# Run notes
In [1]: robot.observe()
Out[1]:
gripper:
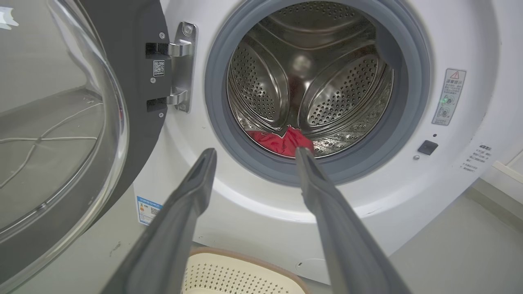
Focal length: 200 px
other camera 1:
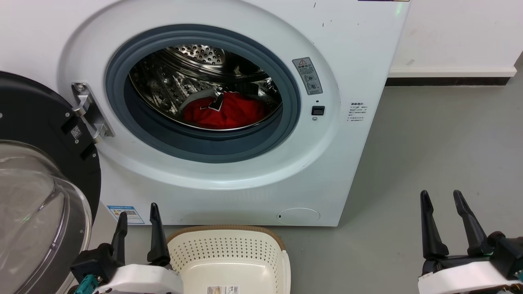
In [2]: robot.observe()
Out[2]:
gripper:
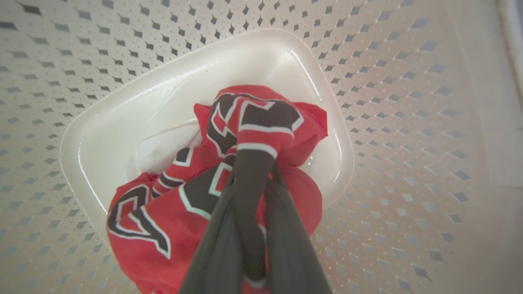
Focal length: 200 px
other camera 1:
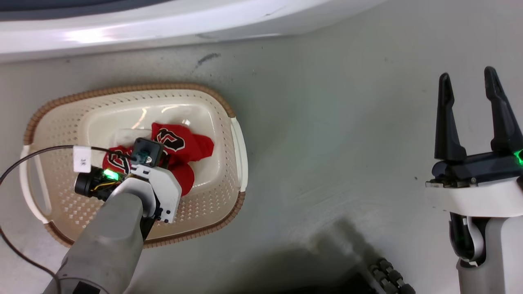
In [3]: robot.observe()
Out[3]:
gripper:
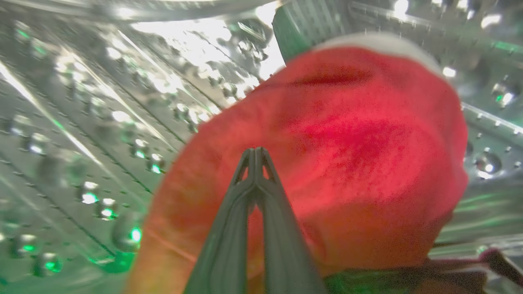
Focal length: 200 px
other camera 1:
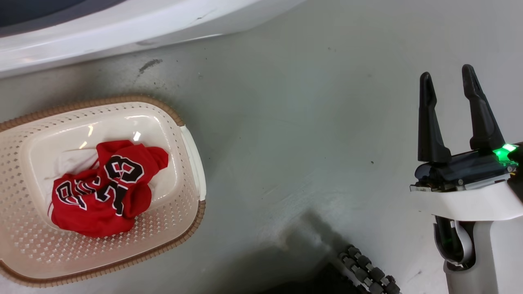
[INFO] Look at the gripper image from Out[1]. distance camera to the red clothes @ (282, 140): 0.509 m
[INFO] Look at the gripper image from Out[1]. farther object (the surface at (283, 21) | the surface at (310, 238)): The surface at (283, 21)
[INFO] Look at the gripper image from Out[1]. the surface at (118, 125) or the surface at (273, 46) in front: The surface at (118, 125)
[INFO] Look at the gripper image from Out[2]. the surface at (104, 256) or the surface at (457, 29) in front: The surface at (457, 29)
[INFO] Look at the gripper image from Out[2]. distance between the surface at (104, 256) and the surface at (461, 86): 0.280 m
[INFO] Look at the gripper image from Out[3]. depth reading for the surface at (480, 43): 0.184 m
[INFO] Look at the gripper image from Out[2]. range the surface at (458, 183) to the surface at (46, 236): 0.279 m
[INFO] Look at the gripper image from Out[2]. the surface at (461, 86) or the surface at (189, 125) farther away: The surface at (189, 125)
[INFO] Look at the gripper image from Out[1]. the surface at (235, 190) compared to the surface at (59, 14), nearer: The surface at (59, 14)
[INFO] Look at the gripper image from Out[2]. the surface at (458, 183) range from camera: 0.124 m
